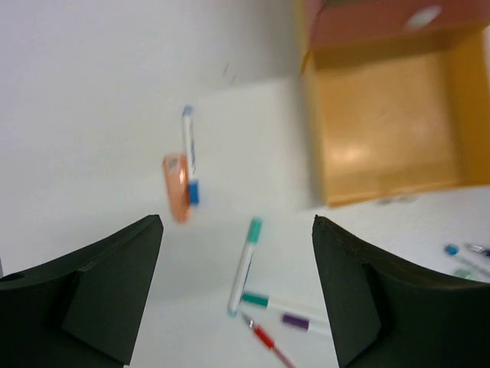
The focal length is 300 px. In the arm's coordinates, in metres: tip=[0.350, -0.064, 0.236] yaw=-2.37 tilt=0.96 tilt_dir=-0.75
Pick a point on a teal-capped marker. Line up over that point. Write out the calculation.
Teal-capped marker: at (256, 225)
Where the gripper would land: (255, 215)
Offset right in the image ≈ 0.002 m
Offset up in the image ≈ -0.013 m
Image right, in the arm's axes = (cos(yaw), sin(yaw)) = (cos(-2.37), sin(-2.37)) = (-0.717, -0.697)
Image up, in the arm's axes = (-sin(yaw), cos(yaw)) = (0.697, -0.717)
Move = offset right · image right + offset up · image up = 0.002 · (-0.717, -0.697) + (-0.013) · (0.697, -0.717) = (-0.010, 0.008) m
Goal = tip + move = (0.350, -0.064) + (-0.010, 0.008) = (0.340, -0.056) m
Distance to move = √((-0.010)² + 0.008²) = 0.013 m
Lined up before moving (within 0.02 m)? 0.013 < 0.02, so yes
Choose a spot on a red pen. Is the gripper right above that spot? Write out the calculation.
Red pen: at (261, 333)
Where the gripper would land: (255, 215)
Offset right in the image ≈ 0.006 m
Offset up in the image ≈ -0.146 m
Image right, in the arm's axes = (cos(yaw), sin(yaw)) = (cos(-2.37), sin(-2.37)) = (-0.717, -0.697)
Image up, in the arm's axes = (-sin(yaw), cos(yaw)) = (0.697, -0.717)
Move = offset right · image right + offset up · image up = 0.006 · (-0.717, -0.697) + (-0.146) · (0.697, -0.717) = (-0.106, 0.100) m
Goal = tip + move = (0.350, -0.064) + (-0.106, 0.100) = (0.244, 0.036) m
Distance to move = √((-0.106)² + 0.100²) = 0.146 m
Lined up (within 0.02 m)? 0.146 ≥ 0.02, so no
